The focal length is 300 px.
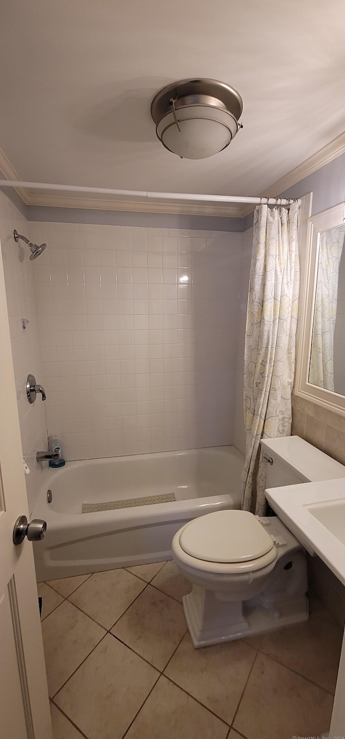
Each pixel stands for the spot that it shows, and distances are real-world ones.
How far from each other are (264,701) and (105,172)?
2.51 metres

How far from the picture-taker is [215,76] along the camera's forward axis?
99 cm

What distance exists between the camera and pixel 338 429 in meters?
1.40

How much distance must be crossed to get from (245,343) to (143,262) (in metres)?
0.98

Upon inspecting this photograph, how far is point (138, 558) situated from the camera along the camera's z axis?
1813 mm

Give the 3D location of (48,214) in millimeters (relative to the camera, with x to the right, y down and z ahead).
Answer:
(-821, -1025, 2000)

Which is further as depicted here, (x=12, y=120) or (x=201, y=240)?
(x=201, y=240)

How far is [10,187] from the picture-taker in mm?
1628

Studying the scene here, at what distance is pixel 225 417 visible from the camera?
254cm

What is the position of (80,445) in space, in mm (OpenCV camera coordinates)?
(-703, 584, 2318)

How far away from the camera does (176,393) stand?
2410mm

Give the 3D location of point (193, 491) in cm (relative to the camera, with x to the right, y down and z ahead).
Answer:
(17, 98, 244)

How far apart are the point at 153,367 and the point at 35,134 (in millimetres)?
1498

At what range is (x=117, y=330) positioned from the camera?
7.28 ft

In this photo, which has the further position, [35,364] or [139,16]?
[35,364]

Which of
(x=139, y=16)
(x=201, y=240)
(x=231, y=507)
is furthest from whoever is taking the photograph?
(x=201, y=240)

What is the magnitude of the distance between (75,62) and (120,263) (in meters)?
1.24

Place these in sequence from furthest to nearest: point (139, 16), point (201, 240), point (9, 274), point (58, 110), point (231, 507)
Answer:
1. point (201, 240)
2. point (231, 507)
3. point (9, 274)
4. point (58, 110)
5. point (139, 16)

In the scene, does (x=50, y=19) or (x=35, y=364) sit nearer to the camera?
(x=50, y=19)

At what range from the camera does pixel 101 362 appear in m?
2.24

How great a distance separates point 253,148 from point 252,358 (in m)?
1.02

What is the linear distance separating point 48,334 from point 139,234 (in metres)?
0.96

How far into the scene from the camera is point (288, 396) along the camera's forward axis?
5.48 feet
